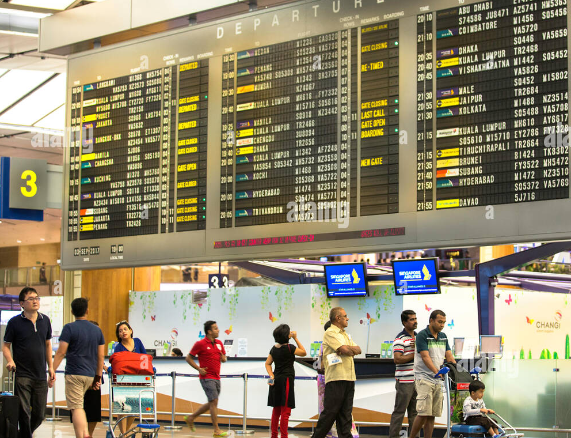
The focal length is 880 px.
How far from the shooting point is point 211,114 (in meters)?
10.5

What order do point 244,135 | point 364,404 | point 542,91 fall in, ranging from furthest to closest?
point 364,404 > point 244,135 > point 542,91

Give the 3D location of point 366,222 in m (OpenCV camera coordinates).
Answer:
(0.85, 0.03, 9.14)

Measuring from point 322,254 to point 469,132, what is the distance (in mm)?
2025

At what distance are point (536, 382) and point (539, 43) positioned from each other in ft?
19.4

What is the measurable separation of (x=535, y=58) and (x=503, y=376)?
578cm

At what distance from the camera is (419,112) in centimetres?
895

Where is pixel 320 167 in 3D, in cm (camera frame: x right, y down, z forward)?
(38, -56, 952)

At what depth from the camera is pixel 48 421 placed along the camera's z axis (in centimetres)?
1642

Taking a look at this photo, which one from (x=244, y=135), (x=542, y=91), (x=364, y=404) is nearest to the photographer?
(x=542, y=91)

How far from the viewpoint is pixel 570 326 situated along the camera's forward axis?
20.6 metres

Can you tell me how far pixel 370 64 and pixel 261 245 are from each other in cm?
232

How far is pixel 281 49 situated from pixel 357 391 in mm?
6642

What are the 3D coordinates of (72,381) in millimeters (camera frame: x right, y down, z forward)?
(-2294, 1756, 9529)

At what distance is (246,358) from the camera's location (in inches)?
635

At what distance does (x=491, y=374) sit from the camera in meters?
12.6

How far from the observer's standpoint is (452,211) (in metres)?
8.61

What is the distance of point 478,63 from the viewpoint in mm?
8646

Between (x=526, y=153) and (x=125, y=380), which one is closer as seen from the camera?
(x=526, y=153)

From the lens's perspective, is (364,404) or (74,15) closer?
(74,15)

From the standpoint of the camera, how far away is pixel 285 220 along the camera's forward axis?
970 centimetres

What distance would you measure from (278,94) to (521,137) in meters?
2.97
